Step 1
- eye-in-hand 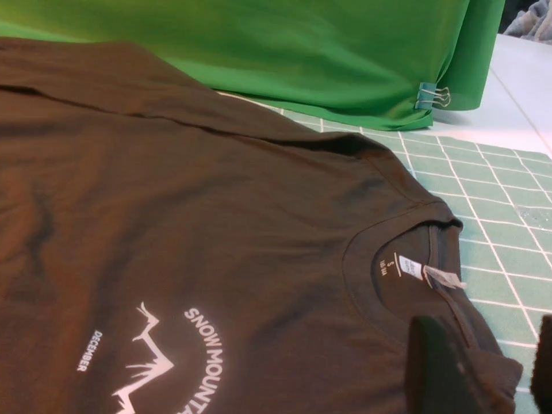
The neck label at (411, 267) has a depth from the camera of 40.1 cm.
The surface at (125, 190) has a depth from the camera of 44.5 cm.
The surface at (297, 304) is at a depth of 35.5 cm.
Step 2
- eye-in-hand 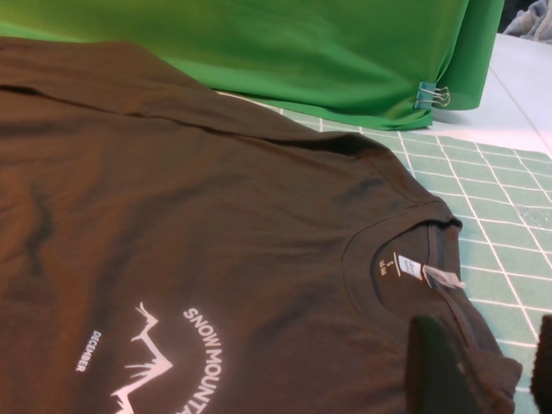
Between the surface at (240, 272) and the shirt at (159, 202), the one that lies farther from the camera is the shirt at (159, 202).
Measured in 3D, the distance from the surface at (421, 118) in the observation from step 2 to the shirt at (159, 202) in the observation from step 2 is 38.4 cm.
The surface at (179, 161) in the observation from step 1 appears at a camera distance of 50.0 cm.
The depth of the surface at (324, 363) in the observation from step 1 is 31.4 cm.
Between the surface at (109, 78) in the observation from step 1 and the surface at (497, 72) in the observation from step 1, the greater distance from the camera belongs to the surface at (497, 72) in the observation from step 1.
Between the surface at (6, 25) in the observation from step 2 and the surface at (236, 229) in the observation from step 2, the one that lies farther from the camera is the surface at (6, 25) in the observation from step 2.
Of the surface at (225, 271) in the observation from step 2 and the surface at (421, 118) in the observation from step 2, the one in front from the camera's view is the surface at (225, 271) in the observation from step 2.
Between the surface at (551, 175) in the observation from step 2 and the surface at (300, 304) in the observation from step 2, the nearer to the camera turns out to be the surface at (300, 304) in the observation from step 2.
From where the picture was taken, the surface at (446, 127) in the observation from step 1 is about 70.0 cm away.
